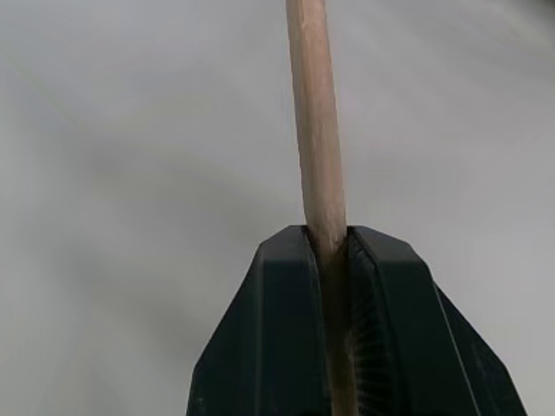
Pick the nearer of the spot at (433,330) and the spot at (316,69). spot at (433,330)
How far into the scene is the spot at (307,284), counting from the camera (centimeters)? 7.0
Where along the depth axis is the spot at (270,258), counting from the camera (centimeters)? 7.5
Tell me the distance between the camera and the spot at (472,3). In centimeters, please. 21.6
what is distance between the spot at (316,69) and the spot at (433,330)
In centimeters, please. 5.0
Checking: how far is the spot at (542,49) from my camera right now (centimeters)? 19.9
